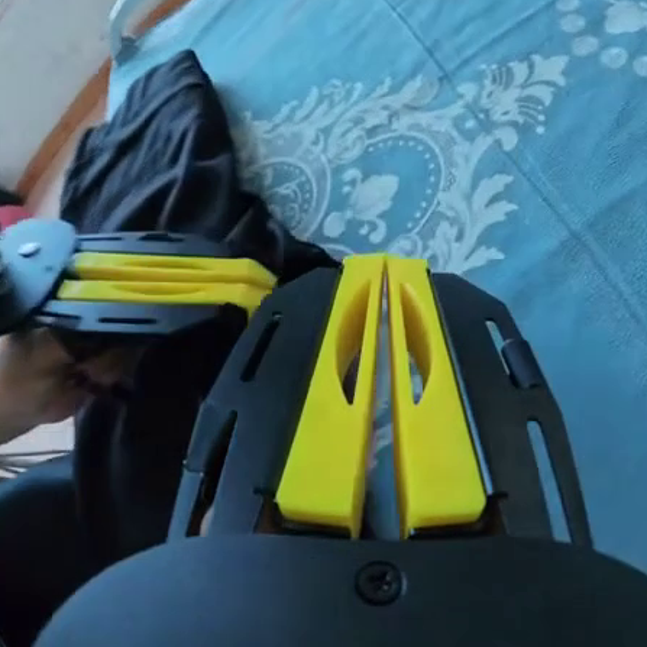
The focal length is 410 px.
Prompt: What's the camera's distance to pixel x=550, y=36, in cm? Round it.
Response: Approximately 26 cm.

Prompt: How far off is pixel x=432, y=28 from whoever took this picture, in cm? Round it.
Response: Approximately 34 cm.

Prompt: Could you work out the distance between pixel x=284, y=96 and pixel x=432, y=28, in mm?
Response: Approximately 190 mm.

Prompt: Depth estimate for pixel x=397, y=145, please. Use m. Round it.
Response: Approximately 0.33 m.

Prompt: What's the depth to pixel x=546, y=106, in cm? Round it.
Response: Approximately 26 cm.

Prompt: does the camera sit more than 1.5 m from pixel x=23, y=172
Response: Yes.

